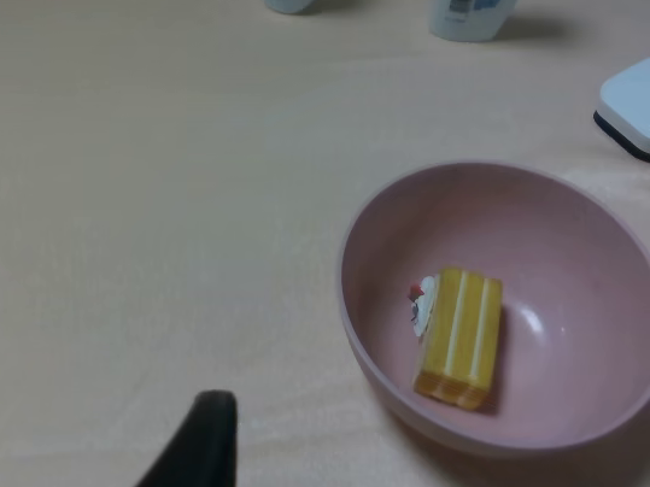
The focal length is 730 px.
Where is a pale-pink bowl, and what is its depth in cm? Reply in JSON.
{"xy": [361, 260], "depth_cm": 38.7}
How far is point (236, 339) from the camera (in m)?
0.413
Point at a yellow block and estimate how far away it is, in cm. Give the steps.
Position in the image: (460, 336)
Opposite edges: (448, 403), (460, 269)
Apparent span = √((460 - 448)² + (403 - 269)²) = 135 px
Real span ≈ 7.1 cm
Depth = focal length · real span / apparent span = 730 · 7.1 / 135 = 38.4 cm
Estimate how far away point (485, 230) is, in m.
0.413
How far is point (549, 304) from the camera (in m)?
0.402
